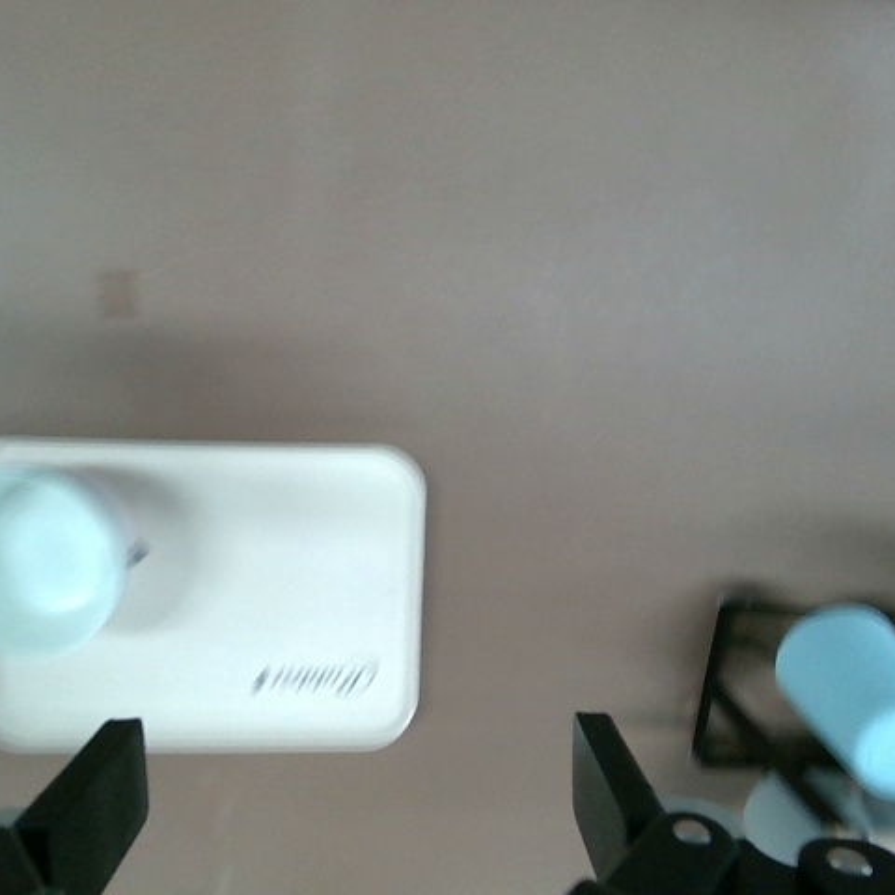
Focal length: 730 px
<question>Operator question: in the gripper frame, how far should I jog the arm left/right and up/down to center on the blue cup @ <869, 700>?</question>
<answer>261 millimeters to the right / 90 millimeters down</answer>
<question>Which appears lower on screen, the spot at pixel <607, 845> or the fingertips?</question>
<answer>The spot at pixel <607, 845></answer>
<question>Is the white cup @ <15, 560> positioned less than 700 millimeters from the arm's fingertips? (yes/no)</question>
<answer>Yes</answer>
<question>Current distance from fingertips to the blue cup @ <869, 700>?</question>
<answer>Approximately 352 millimeters</answer>
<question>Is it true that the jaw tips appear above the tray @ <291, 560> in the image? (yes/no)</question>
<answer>No</answer>
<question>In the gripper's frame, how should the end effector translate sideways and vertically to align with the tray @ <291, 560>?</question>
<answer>71 millimeters to the left / 40 millimeters down</answer>
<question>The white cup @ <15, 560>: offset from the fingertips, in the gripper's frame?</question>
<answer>246 millimeters to the left / 33 millimeters down / 302 millimeters forward</answer>
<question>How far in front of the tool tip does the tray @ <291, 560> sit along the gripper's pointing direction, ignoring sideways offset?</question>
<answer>Approximately 333 millimeters</answer>
